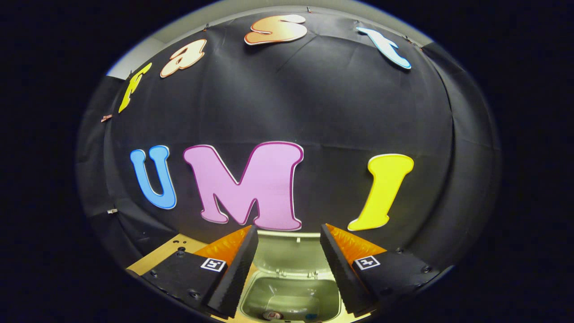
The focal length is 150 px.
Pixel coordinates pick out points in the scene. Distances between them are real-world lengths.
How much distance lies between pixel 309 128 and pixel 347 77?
0.184 meters

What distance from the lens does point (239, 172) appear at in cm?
35.0

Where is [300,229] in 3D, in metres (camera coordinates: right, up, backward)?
(0.040, -0.221, -0.401)

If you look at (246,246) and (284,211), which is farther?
(284,211)

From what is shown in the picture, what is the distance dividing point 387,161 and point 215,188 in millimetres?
472

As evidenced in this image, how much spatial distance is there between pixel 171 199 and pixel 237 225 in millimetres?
298

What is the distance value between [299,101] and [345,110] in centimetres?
10.8

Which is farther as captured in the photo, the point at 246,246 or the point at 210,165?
the point at 210,165

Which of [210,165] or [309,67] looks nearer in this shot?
[309,67]

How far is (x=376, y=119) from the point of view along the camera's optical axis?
11.22 inches

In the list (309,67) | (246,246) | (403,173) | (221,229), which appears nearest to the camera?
(246,246)

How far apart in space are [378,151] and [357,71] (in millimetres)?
245

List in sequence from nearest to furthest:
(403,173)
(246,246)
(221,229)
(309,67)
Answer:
(246,246) < (309,67) < (403,173) < (221,229)

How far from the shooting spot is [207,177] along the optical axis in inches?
14.37

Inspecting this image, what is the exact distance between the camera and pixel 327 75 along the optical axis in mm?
270

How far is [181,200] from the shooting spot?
41.4cm

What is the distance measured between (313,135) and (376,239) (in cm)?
51.6

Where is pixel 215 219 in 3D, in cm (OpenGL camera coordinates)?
(-25.2, -20.8, -42.2)

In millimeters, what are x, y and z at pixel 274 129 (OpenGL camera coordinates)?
(-29, 94, -314)

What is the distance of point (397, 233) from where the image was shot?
0.403 meters

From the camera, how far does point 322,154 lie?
0.318 meters

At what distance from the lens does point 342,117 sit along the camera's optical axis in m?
0.292

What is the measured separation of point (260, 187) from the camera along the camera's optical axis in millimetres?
357
